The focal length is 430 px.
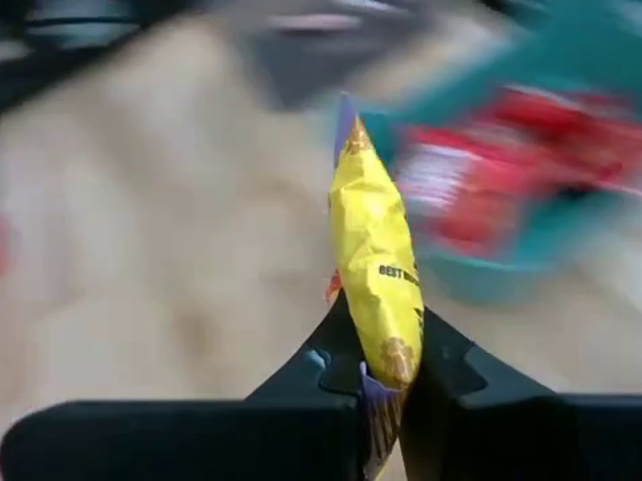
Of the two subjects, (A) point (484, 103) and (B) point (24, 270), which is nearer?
(A) point (484, 103)

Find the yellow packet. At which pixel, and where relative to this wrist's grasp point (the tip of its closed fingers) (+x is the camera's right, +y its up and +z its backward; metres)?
(383,360), offset (-0.006, -0.001, 0.039)

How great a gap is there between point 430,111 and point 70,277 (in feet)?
0.959

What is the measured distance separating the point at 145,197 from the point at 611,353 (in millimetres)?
344

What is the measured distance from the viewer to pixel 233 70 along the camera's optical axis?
1.395 feet

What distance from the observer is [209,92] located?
16.43 inches

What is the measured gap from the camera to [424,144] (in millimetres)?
272

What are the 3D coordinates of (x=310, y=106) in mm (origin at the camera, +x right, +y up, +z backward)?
(-8, 115, -370)

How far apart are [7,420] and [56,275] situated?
0.105 metres

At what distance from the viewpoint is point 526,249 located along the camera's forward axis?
252 millimetres

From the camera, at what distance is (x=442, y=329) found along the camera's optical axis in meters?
0.080

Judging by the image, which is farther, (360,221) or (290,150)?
(290,150)

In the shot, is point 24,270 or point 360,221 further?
point 24,270

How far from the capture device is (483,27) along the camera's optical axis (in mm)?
368

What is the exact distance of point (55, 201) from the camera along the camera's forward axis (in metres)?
0.391

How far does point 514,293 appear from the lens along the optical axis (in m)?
0.242

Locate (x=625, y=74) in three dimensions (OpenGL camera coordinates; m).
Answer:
(0.199, 0.109, -0.270)

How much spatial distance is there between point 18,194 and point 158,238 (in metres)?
0.176
